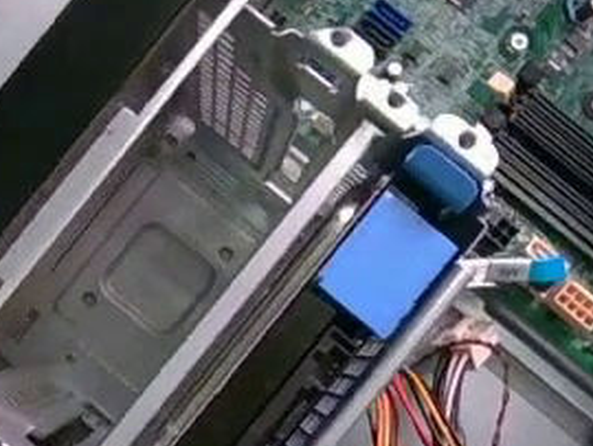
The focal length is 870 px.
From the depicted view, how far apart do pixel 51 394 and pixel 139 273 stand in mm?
71

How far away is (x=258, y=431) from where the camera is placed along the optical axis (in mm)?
192

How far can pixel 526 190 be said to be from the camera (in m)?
0.340

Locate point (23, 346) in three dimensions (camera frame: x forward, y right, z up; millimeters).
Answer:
(331, -108, -48)

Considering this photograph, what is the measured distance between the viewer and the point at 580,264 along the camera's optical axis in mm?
344

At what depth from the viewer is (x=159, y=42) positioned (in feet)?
0.597

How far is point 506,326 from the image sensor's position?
1.134 feet

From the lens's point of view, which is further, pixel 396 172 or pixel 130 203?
pixel 130 203

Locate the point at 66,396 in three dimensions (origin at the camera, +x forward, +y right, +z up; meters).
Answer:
(0.303, -0.083, -0.062)

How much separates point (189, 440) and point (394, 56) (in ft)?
0.662

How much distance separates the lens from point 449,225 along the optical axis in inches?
8.03

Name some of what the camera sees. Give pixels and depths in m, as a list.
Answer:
- blue bracket (392, 262): 0.196 m
- disk (251, 407): 0.193 m

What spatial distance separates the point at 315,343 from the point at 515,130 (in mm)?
177

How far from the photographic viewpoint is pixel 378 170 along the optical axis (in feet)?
0.677

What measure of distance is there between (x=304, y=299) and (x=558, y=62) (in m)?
0.200

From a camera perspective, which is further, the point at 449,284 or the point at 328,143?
the point at 328,143

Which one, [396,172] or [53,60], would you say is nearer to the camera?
[53,60]

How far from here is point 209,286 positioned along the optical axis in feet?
1.126
